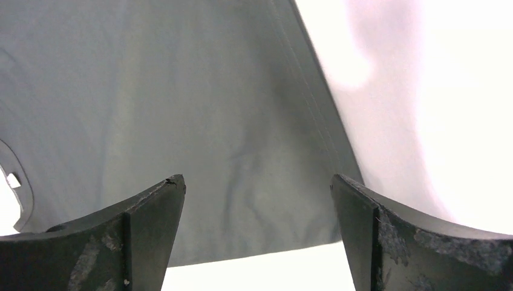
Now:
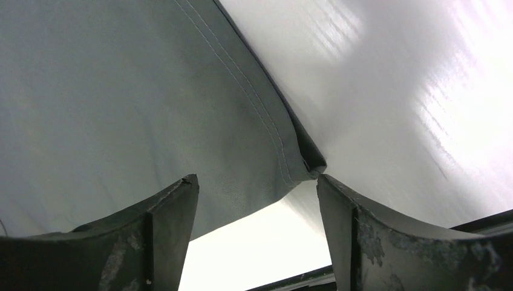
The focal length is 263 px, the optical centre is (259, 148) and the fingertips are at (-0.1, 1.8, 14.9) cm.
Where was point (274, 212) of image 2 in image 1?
[332, 249]
